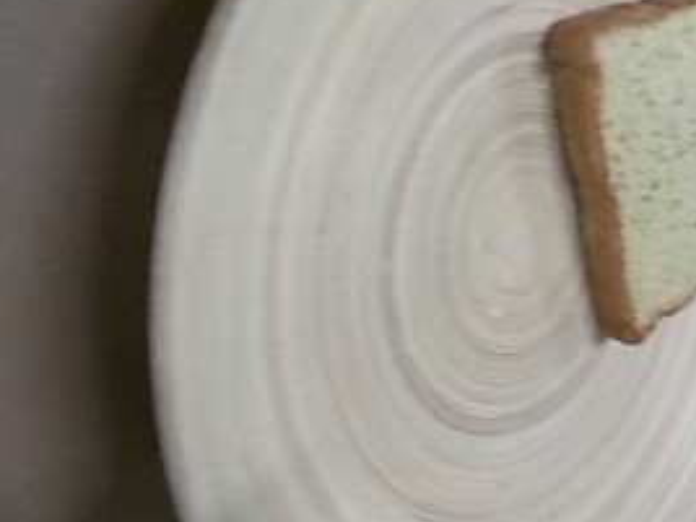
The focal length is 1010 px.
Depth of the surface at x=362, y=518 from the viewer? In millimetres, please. 278mm
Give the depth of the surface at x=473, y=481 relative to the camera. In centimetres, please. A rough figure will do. 32cm
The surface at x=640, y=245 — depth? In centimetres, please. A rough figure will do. 33cm
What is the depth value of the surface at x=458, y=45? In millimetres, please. 282mm
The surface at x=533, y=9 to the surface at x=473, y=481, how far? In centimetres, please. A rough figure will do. 15cm
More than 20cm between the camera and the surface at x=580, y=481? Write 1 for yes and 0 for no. 1
